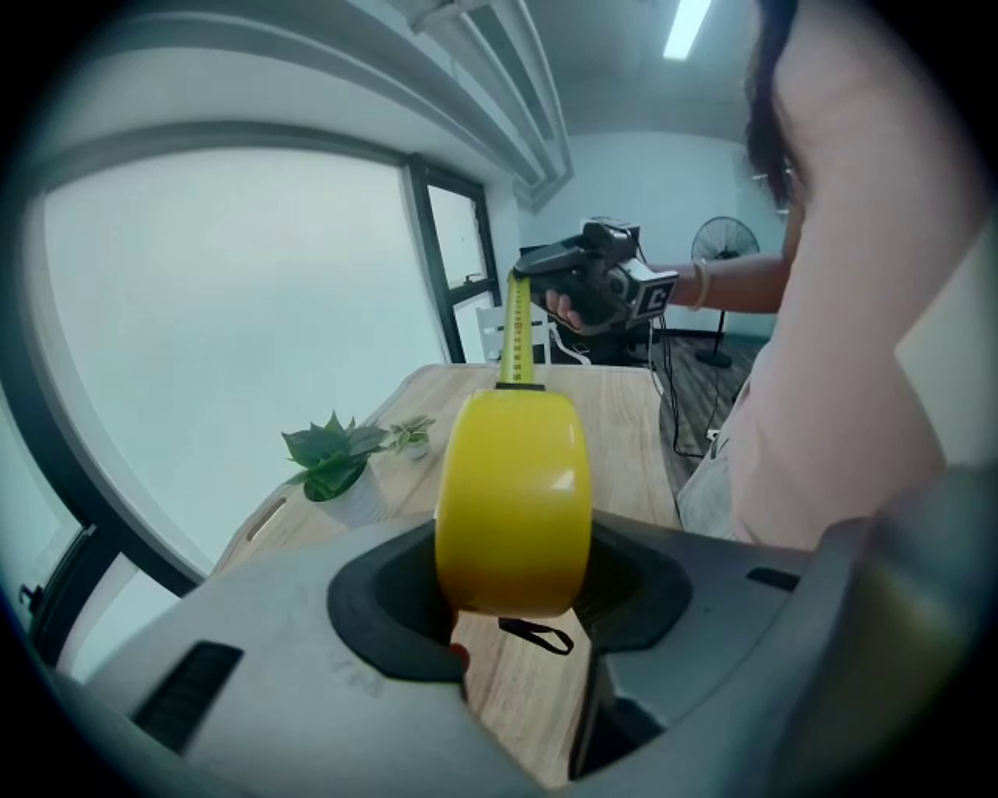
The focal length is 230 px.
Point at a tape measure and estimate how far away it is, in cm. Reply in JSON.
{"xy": [515, 508], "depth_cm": 6.5}
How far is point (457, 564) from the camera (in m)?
0.07
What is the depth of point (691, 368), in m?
1.94
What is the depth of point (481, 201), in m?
1.62
